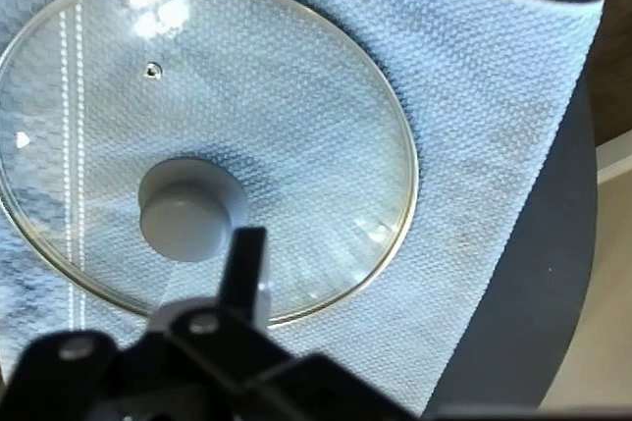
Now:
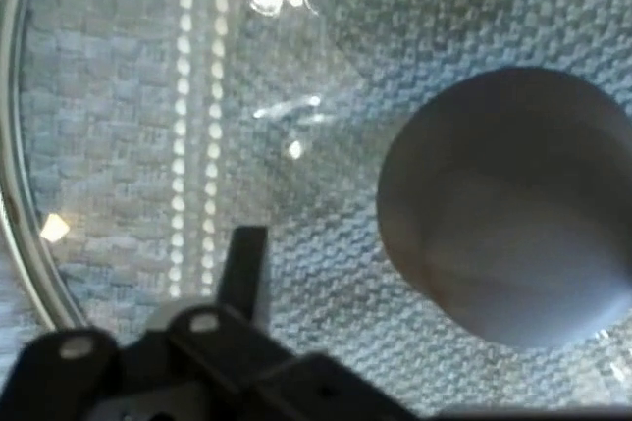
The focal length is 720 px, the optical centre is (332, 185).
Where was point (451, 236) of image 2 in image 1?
[149, 222]
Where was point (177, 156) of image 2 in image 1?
[65, 161]
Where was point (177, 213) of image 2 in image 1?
[66, 183]
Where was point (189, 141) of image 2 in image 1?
[70, 156]
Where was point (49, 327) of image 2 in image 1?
[12, 222]
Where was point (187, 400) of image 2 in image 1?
on the gripper
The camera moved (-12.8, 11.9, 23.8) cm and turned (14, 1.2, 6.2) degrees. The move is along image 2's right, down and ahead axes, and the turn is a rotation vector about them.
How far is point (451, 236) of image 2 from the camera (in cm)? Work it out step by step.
Match in image 1: (149, 222)
Lens distortion: small
With the camera's turn undone = (149, 222) rotated by (-14, -1.2, -6.2) degrees = (139, 427)
Shift in x = 139 − 451 = -312 px
Pixels from centre = 139 − 332 = -193 px
Depth = (focal length × move right − pixels from centre × move ahead) / shift = (720 × (-12.8) − (-193) × 23.8) / (-312) = (-9216 − (-4593.4)) / (-312) = -4622.6 / (-312) = 14.8 cm
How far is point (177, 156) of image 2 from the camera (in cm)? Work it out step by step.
Match in image 1: (65, 161)
Lens distortion: small
With the camera's turn undone = (65, 161) rotated by (-14, -1.2, -6.2) degrees = (49, 371)
Shift in y = 371 − 156 = 215 px
Pixels from centre = 371 − 185 = 186 px
Depth = (focal length × move down − pixels from centre × move ahead) / shift = (720 × 11.9 − 186 × 23.8) / 215 = (8568 − 4426.8) / 215 = 4141.2 / 215 = 19.3 cm
